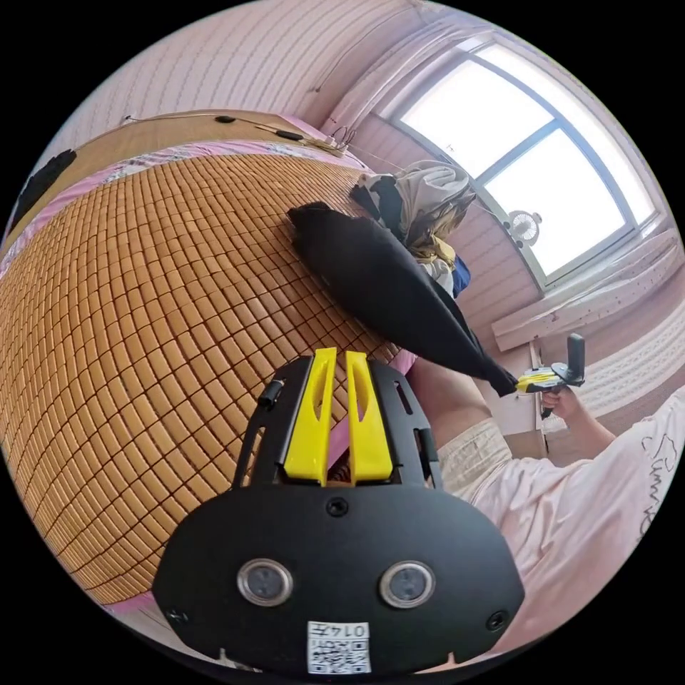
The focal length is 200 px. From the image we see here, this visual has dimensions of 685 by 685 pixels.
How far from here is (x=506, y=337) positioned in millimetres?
1398

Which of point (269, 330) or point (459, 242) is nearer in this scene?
point (269, 330)

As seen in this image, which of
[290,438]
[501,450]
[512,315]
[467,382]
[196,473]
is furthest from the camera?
[512,315]

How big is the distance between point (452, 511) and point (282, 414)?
0.071 metres

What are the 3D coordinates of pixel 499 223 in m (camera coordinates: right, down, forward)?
(1.236, -1.012, 1.139)

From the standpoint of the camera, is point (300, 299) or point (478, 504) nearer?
point (478, 504)

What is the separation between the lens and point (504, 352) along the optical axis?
153.5 centimetres

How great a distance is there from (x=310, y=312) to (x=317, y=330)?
0.122 ft

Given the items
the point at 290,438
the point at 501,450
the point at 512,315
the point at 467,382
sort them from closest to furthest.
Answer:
the point at 290,438 → the point at 501,450 → the point at 467,382 → the point at 512,315

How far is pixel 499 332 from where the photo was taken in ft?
4.754

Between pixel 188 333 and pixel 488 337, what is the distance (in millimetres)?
2168

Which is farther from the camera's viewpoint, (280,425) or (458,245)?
(458,245)

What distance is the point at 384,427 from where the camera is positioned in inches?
2.99

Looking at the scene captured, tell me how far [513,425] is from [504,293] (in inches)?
45.75

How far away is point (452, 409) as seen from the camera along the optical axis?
381mm

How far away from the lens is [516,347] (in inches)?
55.79

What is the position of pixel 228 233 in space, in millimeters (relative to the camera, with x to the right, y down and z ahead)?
(-240, -237, 330)

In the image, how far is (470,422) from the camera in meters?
0.345

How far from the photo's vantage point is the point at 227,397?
0.790 feet

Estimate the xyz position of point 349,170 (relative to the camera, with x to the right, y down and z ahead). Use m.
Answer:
(0.016, -0.950, 0.819)

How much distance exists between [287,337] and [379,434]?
27.7 centimetres

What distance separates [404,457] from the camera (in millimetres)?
64

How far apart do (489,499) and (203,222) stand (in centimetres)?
71.2
